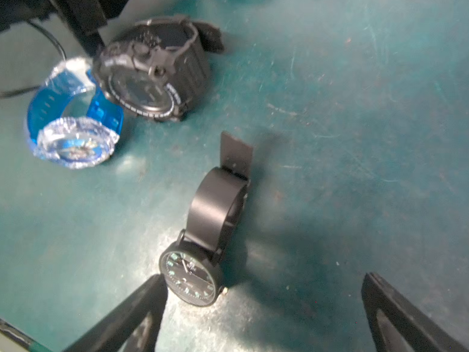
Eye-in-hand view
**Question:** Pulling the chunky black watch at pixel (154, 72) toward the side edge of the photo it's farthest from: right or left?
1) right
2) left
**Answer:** 1)

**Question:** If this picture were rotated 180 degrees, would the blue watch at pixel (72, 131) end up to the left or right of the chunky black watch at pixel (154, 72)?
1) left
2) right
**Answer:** 2)

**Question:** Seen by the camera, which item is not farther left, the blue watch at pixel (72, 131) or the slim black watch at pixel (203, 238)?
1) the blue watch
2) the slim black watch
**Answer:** 2)

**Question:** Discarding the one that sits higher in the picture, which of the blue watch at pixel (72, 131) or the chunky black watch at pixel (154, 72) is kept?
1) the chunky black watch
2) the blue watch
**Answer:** 2)

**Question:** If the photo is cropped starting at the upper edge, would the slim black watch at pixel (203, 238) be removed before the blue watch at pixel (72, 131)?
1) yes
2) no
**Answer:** 2)

